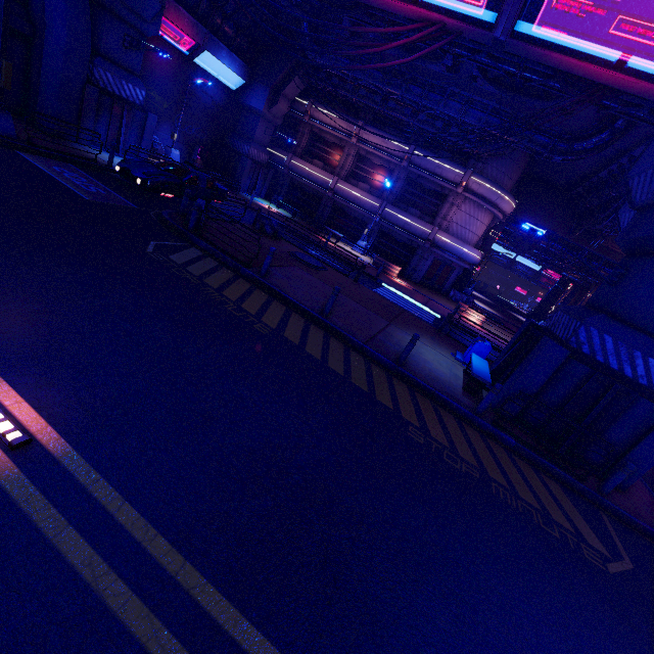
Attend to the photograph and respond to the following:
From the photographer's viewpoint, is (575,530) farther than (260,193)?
No

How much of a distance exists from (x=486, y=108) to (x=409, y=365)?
54.5 feet

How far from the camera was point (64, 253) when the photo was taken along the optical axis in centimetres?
737

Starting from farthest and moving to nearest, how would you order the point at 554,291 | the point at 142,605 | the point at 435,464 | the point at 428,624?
the point at 554,291 > the point at 435,464 > the point at 428,624 > the point at 142,605

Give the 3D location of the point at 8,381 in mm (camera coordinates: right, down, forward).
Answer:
(-4042, 694, 4152)

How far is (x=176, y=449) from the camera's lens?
14.4 ft

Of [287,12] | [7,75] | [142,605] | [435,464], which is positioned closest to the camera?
[142,605]

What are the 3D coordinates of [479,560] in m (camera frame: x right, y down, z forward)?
(2.37, 3.63, 5.08)

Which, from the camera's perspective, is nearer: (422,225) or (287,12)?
(287,12)

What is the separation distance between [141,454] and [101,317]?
10.5 feet

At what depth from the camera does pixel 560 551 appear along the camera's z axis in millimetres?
6145

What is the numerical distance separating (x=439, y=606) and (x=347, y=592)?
1320 mm

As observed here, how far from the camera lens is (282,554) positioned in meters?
3.83

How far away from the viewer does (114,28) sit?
16.1 m

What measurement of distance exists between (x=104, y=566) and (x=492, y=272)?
8708 cm

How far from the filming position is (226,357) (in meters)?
6.72

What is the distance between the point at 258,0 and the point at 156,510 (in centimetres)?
2878

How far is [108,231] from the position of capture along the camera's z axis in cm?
949

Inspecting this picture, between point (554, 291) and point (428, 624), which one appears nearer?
point (428, 624)

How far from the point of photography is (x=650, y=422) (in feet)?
29.4

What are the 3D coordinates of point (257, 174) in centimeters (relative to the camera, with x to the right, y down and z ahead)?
(-625, -1365, 2922)

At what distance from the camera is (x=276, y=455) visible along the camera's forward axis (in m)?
5.07

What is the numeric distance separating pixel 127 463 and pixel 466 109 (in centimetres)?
2224
